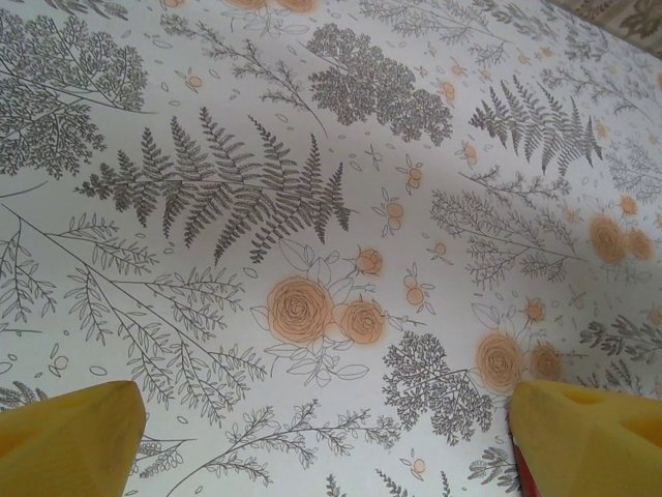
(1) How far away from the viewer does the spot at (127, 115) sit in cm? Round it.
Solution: Approximately 24 cm.
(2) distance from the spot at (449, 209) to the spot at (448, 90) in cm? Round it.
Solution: Approximately 11 cm.
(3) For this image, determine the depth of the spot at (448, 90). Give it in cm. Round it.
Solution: Approximately 34 cm.
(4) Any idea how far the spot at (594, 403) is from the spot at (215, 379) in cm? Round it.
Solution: Approximately 18 cm.
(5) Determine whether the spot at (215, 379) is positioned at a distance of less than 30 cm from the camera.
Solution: Yes.
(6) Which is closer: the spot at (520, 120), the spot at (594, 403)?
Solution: The spot at (594, 403).
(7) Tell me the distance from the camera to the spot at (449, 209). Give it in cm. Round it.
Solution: Approximately 30 cm.
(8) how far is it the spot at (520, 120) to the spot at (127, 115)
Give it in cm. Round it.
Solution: Approximately 32 cm.
